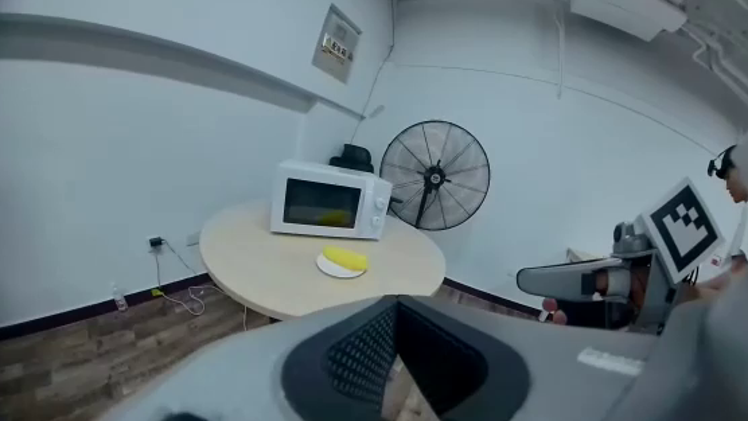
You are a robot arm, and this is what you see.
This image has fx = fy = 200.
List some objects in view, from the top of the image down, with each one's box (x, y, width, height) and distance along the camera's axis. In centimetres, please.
- black fan: [379, 121, 111, 109]; 140.0 cm
- white microwave: [270, 160, 123, 79]; 69.9 cm
- white plate: [316, 253, 49, 25]; 57.9 cm

